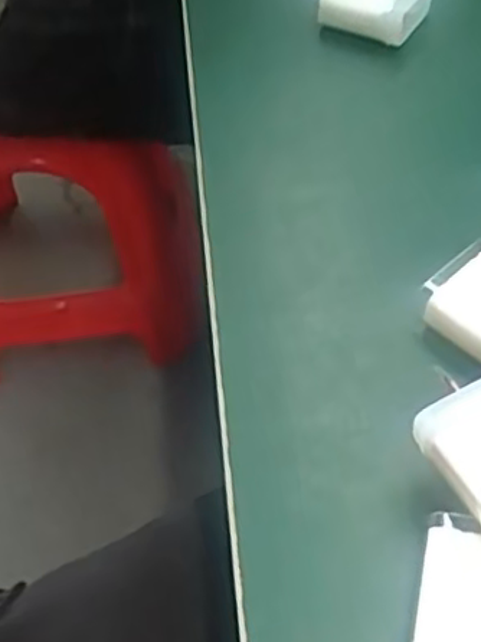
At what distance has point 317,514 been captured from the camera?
284 millimetres

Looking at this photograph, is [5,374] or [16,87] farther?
[5,374]

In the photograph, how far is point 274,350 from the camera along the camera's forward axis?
1.058 feet

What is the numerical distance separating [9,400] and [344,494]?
102.1 cm

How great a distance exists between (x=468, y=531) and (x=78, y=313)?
92.4 cm

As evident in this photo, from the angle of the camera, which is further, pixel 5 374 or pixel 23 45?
pixel 5 374

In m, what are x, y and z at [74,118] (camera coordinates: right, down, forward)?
(-0.169, -0.207, 0.894)

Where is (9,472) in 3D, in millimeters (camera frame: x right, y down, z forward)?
(-330, 219, 1266)

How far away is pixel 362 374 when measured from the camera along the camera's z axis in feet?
1.04

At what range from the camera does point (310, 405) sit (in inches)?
12.09

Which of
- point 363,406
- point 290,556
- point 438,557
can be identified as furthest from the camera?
point 363,406

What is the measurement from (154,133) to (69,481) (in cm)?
55.3

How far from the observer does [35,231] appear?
4.627 feet

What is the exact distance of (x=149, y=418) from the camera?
1193 mm

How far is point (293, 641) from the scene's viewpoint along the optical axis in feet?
0.86

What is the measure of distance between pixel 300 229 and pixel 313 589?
163 millimetres

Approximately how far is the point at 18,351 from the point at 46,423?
0.12 meters

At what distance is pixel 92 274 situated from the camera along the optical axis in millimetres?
1400

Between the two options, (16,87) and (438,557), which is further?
(16,87)

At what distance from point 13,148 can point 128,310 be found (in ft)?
1.10

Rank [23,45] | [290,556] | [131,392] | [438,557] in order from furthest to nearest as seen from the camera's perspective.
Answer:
[131,392] > [23,45] > [290,556] > [438,557]

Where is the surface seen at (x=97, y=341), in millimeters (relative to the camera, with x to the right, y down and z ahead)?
(-190, 28, 1163)

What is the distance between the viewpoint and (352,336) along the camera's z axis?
0.33 m
